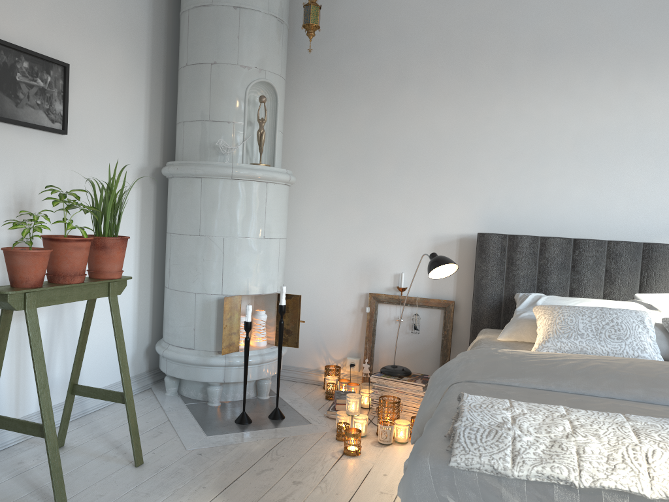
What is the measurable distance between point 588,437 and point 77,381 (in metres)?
2.09

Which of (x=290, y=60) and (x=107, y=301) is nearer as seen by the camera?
(x=107, y=301)

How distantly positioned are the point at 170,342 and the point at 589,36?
288 centimetres

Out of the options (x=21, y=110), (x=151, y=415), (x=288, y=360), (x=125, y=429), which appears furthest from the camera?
(x=288, y=360)

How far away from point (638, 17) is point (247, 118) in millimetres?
2185

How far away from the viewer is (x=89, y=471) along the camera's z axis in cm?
235

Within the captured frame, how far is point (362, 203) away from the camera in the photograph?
3639mm

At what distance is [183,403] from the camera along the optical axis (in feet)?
10.6

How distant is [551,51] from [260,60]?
1.62 meters

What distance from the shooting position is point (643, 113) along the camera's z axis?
3.12 m

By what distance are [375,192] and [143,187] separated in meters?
1.39

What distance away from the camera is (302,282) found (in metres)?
3.80

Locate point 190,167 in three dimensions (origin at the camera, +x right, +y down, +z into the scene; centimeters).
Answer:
(-77, -51, 310)

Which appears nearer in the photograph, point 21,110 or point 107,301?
point 21,110

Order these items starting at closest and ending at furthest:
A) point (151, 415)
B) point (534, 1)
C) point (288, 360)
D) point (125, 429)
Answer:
1. point (125, 429)
2. point (151, 415)
3. point (534, 1)
4. point (288, 360)

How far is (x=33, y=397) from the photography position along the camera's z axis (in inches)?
107

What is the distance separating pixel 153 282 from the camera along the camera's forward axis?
3.53 m

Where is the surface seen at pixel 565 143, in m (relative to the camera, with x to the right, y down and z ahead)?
(1.30, -0.66, 3.25)

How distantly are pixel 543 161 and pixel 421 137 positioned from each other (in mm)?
718

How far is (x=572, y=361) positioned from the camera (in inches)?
84.3

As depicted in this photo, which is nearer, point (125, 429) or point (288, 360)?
point (125, 429)

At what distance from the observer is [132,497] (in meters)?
2.16

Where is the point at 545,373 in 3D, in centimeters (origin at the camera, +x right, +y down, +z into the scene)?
(73, 39, 202)
